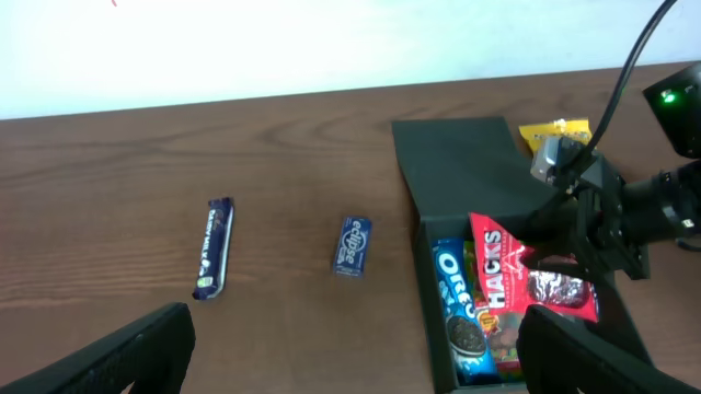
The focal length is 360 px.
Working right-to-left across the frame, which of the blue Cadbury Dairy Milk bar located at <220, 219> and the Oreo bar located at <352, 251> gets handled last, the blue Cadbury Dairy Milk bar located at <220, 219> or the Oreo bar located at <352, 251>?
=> The blue Cadbury Dairy Milk bar.
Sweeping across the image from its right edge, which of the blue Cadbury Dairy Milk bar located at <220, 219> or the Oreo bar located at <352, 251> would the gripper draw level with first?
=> The Oreo bar.
